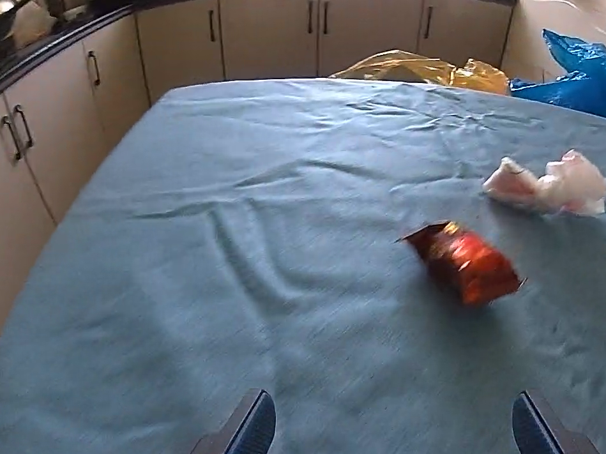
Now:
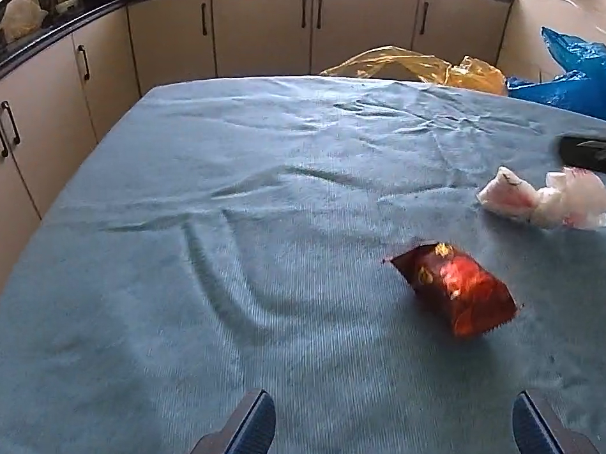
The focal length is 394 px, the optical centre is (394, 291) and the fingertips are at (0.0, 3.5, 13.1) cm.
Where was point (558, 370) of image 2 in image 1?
[560, 339]
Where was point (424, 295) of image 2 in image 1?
[436, 270]
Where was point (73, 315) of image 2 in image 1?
[103, 294]
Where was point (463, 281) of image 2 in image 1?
[470, 255]
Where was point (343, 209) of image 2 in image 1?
[358, 197]
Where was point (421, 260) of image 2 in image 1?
[432, 237]
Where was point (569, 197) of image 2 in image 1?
[567, 184]
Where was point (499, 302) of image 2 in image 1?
[504, 275]
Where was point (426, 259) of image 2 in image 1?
[437, 237]
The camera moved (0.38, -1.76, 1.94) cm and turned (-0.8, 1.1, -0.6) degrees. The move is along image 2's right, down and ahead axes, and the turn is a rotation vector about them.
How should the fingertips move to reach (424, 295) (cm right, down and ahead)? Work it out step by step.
Same point in image 1: (436, 270)
Lens distortion: small
With the camera's turn undone = (436, 270) rotated by (0.8, -1.1, 0.6) degrees = (429, 265)
Disparity in y = 265 - 295 = -30 px
Pixels from centre = 265 - 291 = -26 px
Depth = (focal length * move down - pixels from centre * move ahead) / disparity = (394 * (-1.76) - (-26) * 1.94) / (-30) = (-693.44 - (-50.44)) / (-30) = -643 / (-30) = 21.4 cm
Right of the camera = (x - centre x) * depth / focal length = (424 - 394) * 21.4 / 394 = 1.6 cm
Down from the camera = (y - centre y) * depth / focal length = (295 - 291) * 21.4 / 394 = 0.2 cm
From the fingertips = (right, down, depth) - fingertips = (1.6, 0.2, 21.4) - (0.0, 3.5, 13.1) = (1.6, -3.3, 8.3) cm
Between the fingers? no
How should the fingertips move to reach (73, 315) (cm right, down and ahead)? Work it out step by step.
Same point in image 1: (103, 294)
Lens distortion: too large to triangulate
Estimated depth ~ 17.9 cm
Right of the camera ~ -19.4 cm
Down from the camera ~ 1.5 cm
From the fingertips = (right, down, depth) - fingertips = (-19.4, 1.5, 17.9) - (0.0, 3.5, 13.1) = (-19.4, -2.0, 4.8) cm
Between the fingers? no
